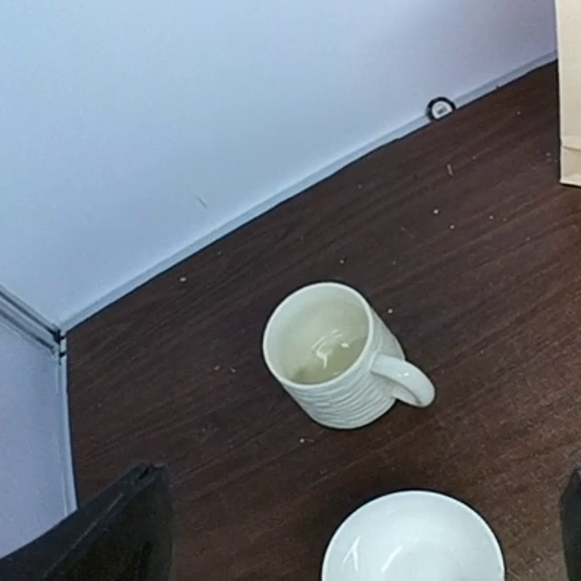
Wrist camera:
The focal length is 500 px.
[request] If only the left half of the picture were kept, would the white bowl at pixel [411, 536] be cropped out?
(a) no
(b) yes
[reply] (b)
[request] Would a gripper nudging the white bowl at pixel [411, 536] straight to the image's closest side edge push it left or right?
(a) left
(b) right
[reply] (b)
